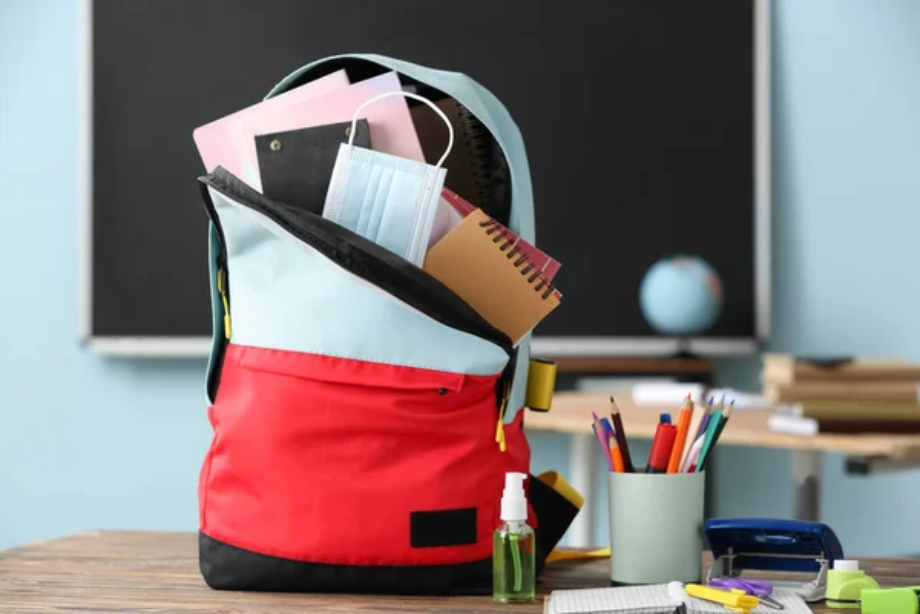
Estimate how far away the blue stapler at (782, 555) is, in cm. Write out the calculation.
Opposite edges: (706, 541), (844, 556)
Actual size parallel to the image plane ~ 11.5 cm
Size in pixels = sqrt((844 - 706)**2 + (556 - 541)**2) = 139 px
Focal length ~ 2190 px
Distance = focal length * actual size / size in pixels = 2190 * 11.5 / 139 = 181.2 cm
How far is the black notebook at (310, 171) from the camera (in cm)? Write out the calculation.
Opposite edges: (255, 145), (372, 145)
Actual size parallel to the image plane ~ 9.7 cm
Size in pixels = 372 - 255 = 117 px
Distance = focal length * actual size / size in pixels = 2190 * 9.7 / 117 = 181.6 cm
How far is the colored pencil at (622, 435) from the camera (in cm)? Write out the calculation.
Opposite edges: (610, 396), (630, 472)
Actual size parallel to the image plane ~ 6.5 cm
Size in pixels = sqrt((630 - 610)**2 + (472 - 396)**2) = 79 px
Distance = focal length * actual size / size in pixels = 2190 * 6.5 / 79 = 180.2 cm
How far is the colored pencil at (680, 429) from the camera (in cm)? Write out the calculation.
Opposite edges: (689, 395), (670, 474)
Actual size parallel to the image plane ~ 6.7 cm
Size in pixels = sqrt((689 - 670)**2 + (474 - 395)**2) = 81 px
Distance = focal length * actual size / size in pixels = 2190 * 6.7 / 81 = 181.1 cm
